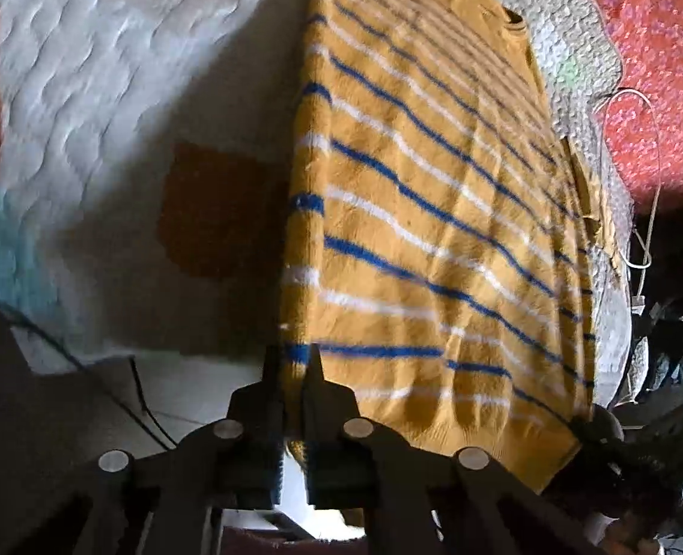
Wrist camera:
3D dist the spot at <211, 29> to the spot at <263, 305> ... 12.3 cm.
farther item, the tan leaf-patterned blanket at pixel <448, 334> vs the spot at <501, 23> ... No tan leaf-patterned blanket in this image.
